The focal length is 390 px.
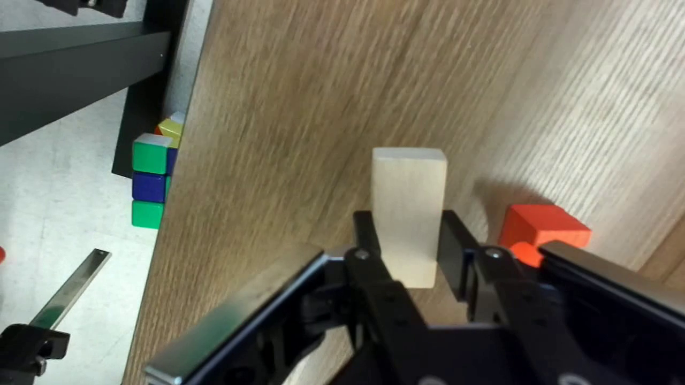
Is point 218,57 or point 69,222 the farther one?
point 69,222

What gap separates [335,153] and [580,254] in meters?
0.118

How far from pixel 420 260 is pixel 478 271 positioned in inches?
1.99

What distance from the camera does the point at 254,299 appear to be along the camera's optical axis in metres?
0.103

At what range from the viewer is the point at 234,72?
0.181 meters

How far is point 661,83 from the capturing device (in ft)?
0.687

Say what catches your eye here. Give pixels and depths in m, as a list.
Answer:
- tan rectangular block [409, 198]: 0.165 m

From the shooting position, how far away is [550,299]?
11.6 cm

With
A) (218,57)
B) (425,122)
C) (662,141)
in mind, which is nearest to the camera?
(218,57)

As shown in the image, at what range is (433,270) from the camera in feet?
0.570

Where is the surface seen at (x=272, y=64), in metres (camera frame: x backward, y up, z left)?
(-0.182, 0.060, 0.034)

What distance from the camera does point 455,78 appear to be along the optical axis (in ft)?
0.639

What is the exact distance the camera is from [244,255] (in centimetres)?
22.1

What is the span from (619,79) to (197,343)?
0.760 ft

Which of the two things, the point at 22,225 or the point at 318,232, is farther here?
the point at 22,225

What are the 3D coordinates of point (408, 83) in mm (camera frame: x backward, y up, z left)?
(-193, 55, -31)

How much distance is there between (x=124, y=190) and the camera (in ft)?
3.463

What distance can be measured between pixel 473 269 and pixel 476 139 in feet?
0.334
